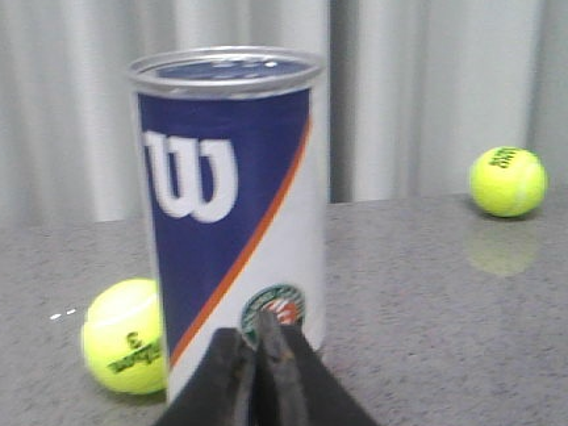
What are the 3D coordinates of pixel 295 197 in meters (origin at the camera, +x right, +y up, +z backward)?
(0.004, 0.005, -0.233)

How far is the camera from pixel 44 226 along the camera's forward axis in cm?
63.4

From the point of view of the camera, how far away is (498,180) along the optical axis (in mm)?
601

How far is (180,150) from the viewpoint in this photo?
8.64 inches

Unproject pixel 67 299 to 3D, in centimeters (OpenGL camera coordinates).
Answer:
(-17.0, -6.8, -49.9)

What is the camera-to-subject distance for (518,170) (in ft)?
1.956

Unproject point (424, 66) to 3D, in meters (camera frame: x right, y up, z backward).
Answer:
(0.143, 0.150, -0.672)

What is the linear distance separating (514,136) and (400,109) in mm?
122

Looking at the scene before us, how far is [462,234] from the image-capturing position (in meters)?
0.597

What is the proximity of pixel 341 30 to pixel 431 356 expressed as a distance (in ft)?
1.141

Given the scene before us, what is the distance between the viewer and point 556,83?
701mm

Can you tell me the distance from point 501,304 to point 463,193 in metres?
0.232

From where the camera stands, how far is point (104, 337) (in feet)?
1.179

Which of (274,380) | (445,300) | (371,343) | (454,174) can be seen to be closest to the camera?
(274,380)

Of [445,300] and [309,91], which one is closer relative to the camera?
[309,91]

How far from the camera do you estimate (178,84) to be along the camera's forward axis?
0.687 feet

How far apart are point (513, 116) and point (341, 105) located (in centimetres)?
17.6

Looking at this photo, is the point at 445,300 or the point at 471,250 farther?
the point at 471,250

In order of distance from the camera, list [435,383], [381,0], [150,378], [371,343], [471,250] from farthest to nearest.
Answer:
[381,0], [471,250], [371,343], [435,383], [150,378]

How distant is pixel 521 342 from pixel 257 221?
277 millimetres

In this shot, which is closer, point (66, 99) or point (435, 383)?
point (435, 383)

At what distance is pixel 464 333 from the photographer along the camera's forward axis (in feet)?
1.464

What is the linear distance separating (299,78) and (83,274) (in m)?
0.379
